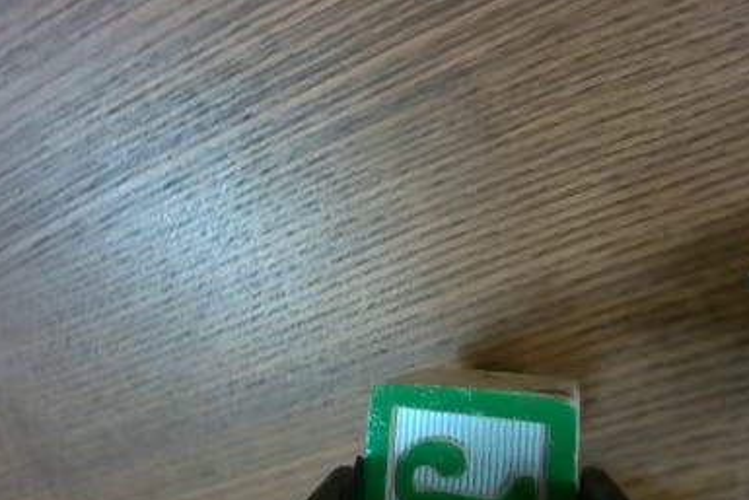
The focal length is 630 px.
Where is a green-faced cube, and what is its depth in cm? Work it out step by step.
Location: (473, 430)
Endpoints: (366, 487), (572, 497)
Size in pixels = sqrt((572 - 366)^2 + (497 - 487)^2) = 206 px
Actual size ≈ 2.8 cm
Depth = focal length * actual size / size in pixels = 630 * 2.8 / 206 = 8.6 cm
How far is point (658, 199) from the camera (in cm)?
11.6
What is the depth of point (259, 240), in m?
0.132
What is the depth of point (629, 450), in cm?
12.5
